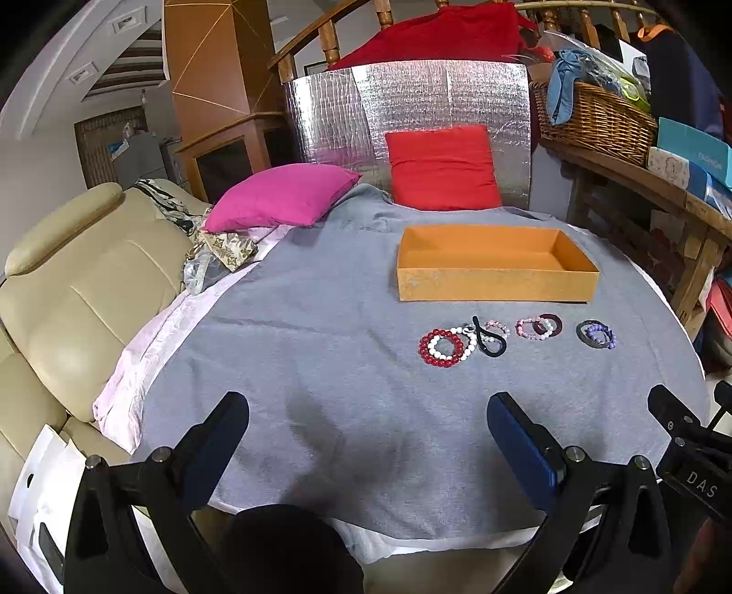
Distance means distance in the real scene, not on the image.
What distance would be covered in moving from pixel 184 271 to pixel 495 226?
818 millimetres

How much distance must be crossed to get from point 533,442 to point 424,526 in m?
0.223

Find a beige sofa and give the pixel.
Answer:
[78,283]

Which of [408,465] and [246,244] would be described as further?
[246,244]

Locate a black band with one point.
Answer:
[490,350]

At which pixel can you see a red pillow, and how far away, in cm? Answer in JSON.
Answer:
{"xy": [441, 167], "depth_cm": 90.7}

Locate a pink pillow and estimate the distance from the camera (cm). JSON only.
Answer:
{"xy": [283, 194], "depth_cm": 64.7}

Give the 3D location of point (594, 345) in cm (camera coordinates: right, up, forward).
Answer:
(34.6, -4.9, 31.9)

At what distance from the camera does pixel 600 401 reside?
0.254m

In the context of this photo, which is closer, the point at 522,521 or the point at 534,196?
the point at 522,521

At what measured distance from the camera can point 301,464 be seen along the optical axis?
0.275m

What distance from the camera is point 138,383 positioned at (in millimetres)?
410

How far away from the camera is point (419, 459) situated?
0.264 meters

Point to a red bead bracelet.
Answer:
(426, 352)

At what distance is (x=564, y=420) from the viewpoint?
0.832ft

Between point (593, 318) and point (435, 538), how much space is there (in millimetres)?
415

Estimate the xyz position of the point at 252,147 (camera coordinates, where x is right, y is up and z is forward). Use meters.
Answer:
(-0.435, 0.637, 0.880)

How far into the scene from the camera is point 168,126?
105.59 inches

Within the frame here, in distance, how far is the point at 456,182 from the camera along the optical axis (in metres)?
0.890

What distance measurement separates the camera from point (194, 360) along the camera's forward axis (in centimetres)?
43.7

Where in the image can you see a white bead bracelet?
[466, 350]

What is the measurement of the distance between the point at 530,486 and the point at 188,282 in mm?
844

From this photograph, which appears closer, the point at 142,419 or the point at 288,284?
the point at 142,419
